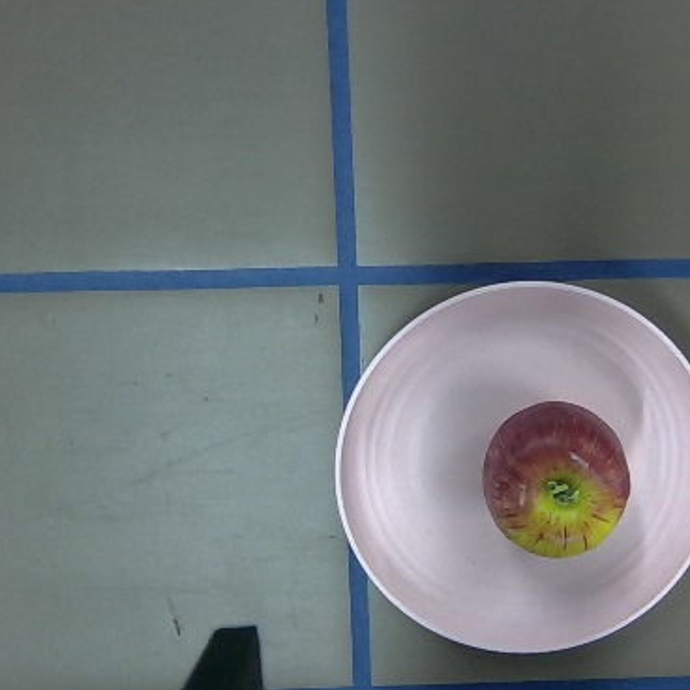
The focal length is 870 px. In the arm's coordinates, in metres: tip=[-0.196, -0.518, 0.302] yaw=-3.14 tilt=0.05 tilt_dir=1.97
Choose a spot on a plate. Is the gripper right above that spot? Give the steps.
Plate: at (499, 347)
Where the gripper would land: (464, 350)
Offset right in the picture ≈ 0.019 m
Offset up in the picture ≈ 0.001 m
Picture right, in the arm's axes = (cos(yaw), sin(yaw)) = (cos(-3.14), sin(-3.14)) = (-1.000, -0.002)
Picture up, in the arm's axes = (-sin(yaw), cos(yaw)) = (0.002, -1.000)
Move = offset right × picture right + offset up × picture up = 0.019 × (-1.000, -0.002) + 0.001 × (0.002, -1.000) = (-0.019, -0.001) m
New position = tip + move = (-0.196, -0.518) + (-0.019, -0.001) = (-0.215, -0.519) m
Distance to move = √((-0.019)² + (-0.001)²) = 0.019 m
Lined up (within 0.02 m)? 0.019 < 0.02, so yes
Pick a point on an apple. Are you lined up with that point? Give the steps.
Apple: at (554, 469)
Where the gripper would land: (464, 350)
Offset right in the picture ≈ 0.040 m
Offset up in the picture ≈ -0.046 m
Picture right, in the arm's axes = (cos(yaw), sin(yaw)) = (cos(-3.14), sin(-3.14)) = (-1.000, -0.002)
Picture up, in the arm's axes = (-sin(yaw), cos(yaw)) = (0.002, -1.000)
Move = offset right × picture right + offset up × picture up = 0.040 × (-1.000, -0.002) + (-0.046) × (0.002, -1.000) = (-0.040, 0.046) m
New position = tip + move = (-0.196, -0.518) + (-0.040, 0.046) = (-0.236, -0.472) m
Distance to move = √((-0.040)² + 0.046²) = 0.061 m
Lined up (within 0.02 m)? 0.061 ≥ 0.02, so no
